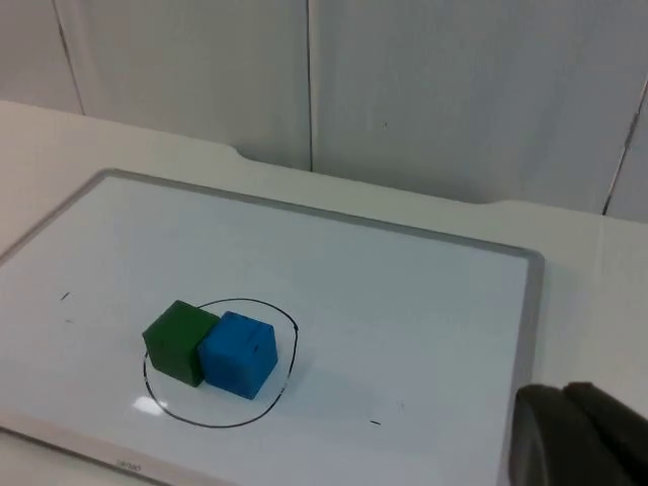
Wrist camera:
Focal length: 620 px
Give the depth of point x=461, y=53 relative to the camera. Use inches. 28.0 in.
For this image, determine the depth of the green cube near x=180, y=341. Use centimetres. 54.1 cm.
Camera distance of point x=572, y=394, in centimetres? 11.2 cm.
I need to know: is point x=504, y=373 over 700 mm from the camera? Nope.
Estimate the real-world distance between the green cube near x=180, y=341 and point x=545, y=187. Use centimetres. 50.0 cm.
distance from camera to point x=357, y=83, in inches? 31.0 in.
